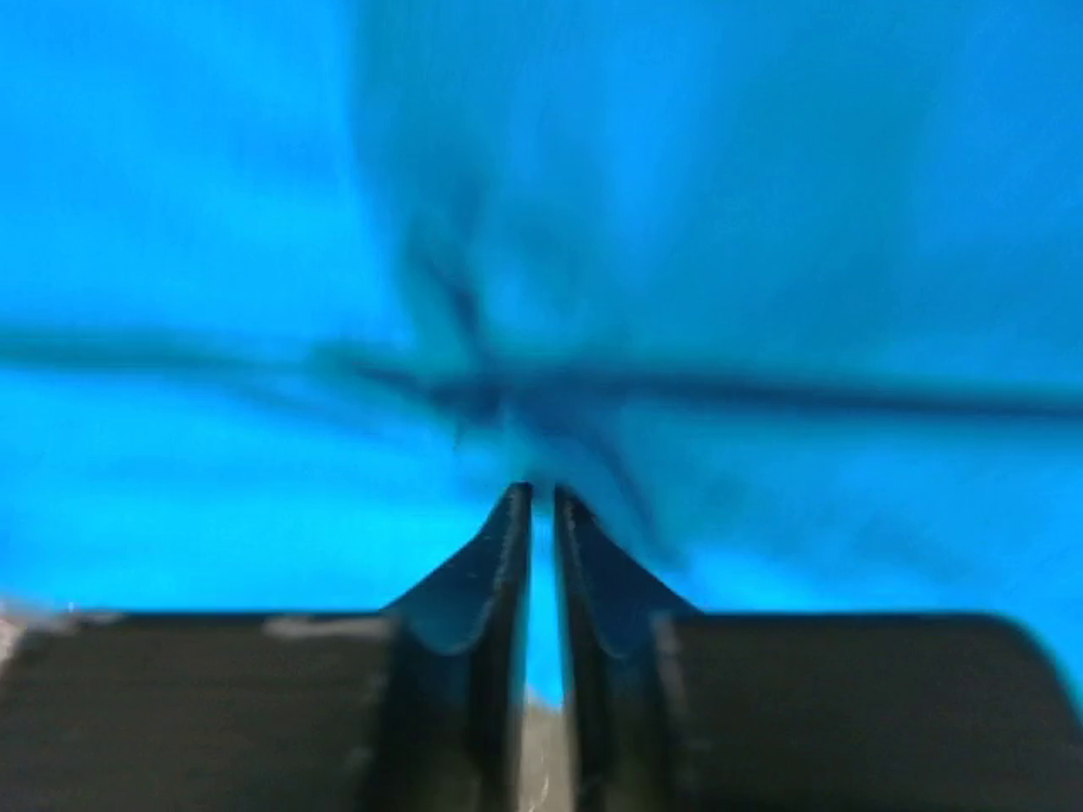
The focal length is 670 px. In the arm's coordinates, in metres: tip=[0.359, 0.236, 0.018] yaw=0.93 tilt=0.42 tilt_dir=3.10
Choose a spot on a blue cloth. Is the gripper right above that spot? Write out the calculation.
Blue cloth: at (796, 205)
Where the gripper would land: (544, 490)
Offset right in the picture ≈ 0.045 m
Offset up in the picture ≈ 0.067 m
Picture right, in the arm's axes = (cos(yaw), sin(yaw)) = (cos(0.93), sin(0.93)) = (0.598, 0.802)
Picture up, in the arm's axes = (-sin(yaw), cos(yaw)) = (-0.802, 0.598)
Move = offset right · picture right + offset up · picture up = 0.045 · (0.598, 0.802) + 0.067 · (-0.802, 0.598) = (-0.027, 0.076) m
Target = tip + move = (0.359, 0.236) + (-0.027, 0.076) = (0.332, 0.312) m
Length of the move = √((-0.027)² + 0.076²) = 0.081 m
Lined up (within 0.02 m)? 0.081 ≥ 0.02, so no
